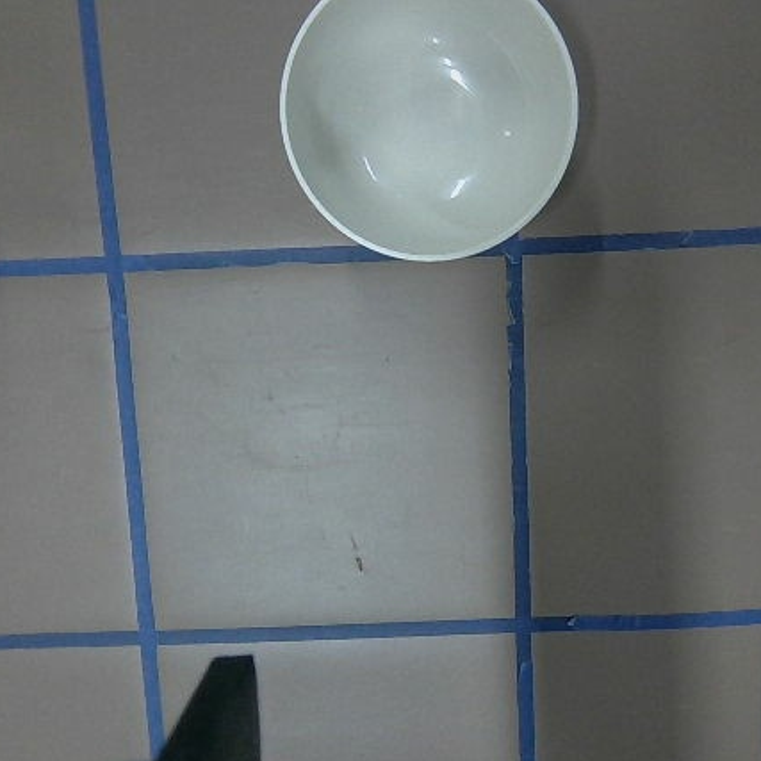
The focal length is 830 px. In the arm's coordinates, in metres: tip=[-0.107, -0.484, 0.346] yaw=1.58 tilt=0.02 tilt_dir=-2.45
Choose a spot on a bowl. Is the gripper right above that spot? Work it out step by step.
Bowl: at (430, 100)
Where the gripper would land: (474, 410)
Gap right in the picture: about -0.022 m
Gap up in the picture: about 0.184 m
Picture right, in the arm's axes = (cos(yaw), sin(yaw)) = (cos(1.58), sin(1.58)) = (-0.009, 1.000)
Picture up, in the arm's axes = (-sin(yaw), cos(yaw)) = (-1.000, -0.009)
Move = gap right * picture right + gap up * picture up = -0.022 * (-0.009, 1.000) + 0.184 * (-1.000, -0.009) = (-0.184, -0.024) m
New position = tip + move = (-0.107, -0.484) + (-0.184, -0.024) = (-0.291, -0.508) m
Distance to move = sqrt((-0.184)^2 + (-0.024)^2) = 0.186 m
Lined up (within 0.02 m)? 0.186 >= 0.02, so no
